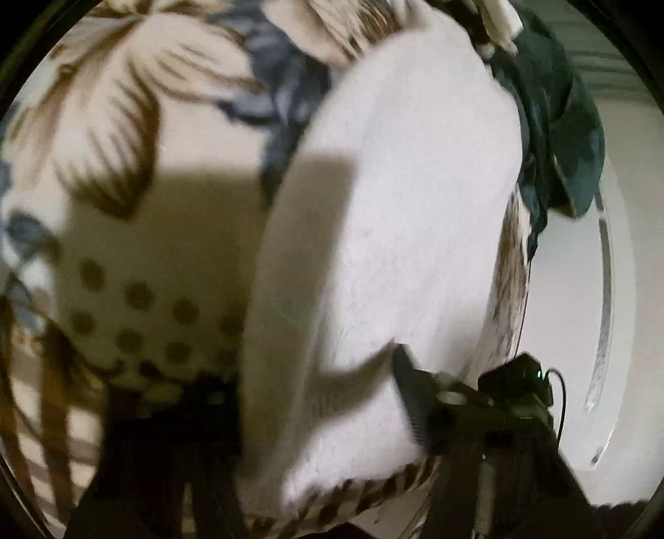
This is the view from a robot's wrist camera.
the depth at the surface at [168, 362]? 3.0 inches
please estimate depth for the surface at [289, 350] 3.7 inches
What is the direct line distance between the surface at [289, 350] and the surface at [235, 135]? 3.5 inches
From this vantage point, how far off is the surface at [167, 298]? 3.0 inches
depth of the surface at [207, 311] 3.4 inches
